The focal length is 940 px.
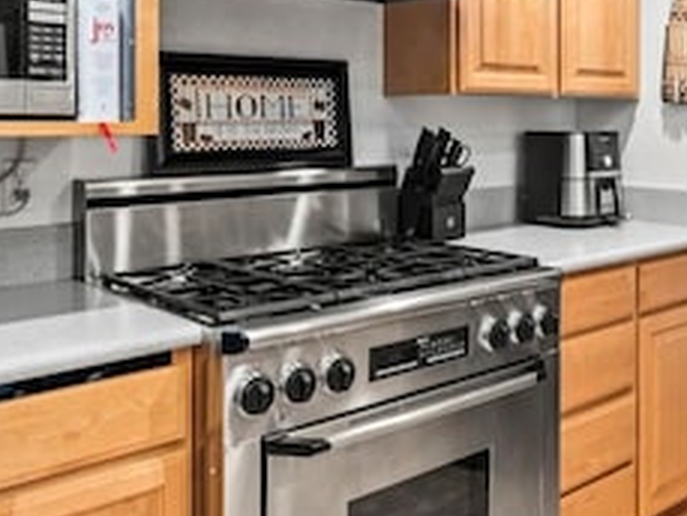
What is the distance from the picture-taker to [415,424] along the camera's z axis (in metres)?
2.13

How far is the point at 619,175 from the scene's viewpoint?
331cm

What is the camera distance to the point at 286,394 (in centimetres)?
191

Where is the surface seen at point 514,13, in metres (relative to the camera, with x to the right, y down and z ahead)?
(0.54, -0.76, 2.82)

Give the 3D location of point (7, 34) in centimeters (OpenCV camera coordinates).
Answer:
(-64, -44, 187)

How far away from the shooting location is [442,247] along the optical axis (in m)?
2.62

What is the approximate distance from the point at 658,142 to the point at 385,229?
117cm

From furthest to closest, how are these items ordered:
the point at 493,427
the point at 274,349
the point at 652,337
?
the point at 652,337, the point at 493,427, the point at 274,349

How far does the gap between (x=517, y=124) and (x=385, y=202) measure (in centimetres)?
73

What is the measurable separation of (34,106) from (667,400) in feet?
6.90

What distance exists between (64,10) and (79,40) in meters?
0.07

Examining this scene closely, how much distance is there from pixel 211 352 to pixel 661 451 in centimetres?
174

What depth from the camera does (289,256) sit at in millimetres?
2599

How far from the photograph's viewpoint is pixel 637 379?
2.85m

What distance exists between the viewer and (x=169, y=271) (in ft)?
7.88

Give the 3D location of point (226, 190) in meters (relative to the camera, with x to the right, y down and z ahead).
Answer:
(-0.30, -0.19, 2.52)

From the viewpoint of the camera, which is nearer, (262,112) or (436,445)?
(436,445)

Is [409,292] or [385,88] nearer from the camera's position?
[409,292]

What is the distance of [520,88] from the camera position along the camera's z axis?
288 centimetres

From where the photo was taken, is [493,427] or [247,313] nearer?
[247,313]

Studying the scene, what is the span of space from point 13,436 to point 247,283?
0.65m

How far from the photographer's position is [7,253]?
224cm

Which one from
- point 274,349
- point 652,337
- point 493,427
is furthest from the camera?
point 652,337
